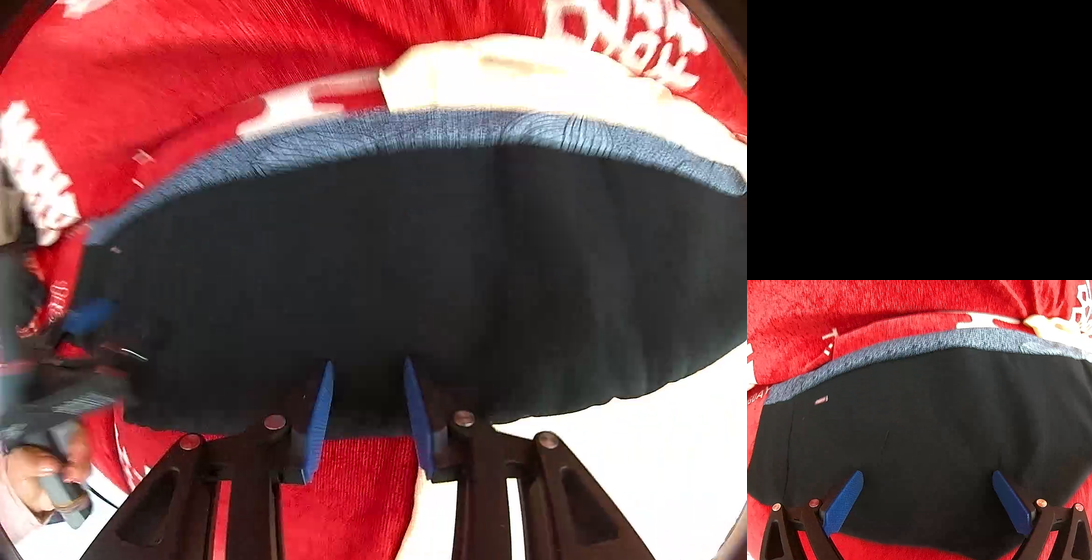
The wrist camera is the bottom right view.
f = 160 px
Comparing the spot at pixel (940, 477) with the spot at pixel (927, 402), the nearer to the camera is the spot at pixel (940, 477).
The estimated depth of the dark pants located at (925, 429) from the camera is 116 millimeters.
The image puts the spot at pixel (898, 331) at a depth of 185 millimeters.
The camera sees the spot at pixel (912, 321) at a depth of 185 millimeters.
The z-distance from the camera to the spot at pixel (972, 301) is 167 millimeters.
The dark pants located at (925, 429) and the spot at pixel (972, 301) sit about 201 millimeters from each other.
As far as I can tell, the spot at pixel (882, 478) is 107 millimeters from the camera.
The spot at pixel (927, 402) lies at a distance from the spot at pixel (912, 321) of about 138 millimeters.
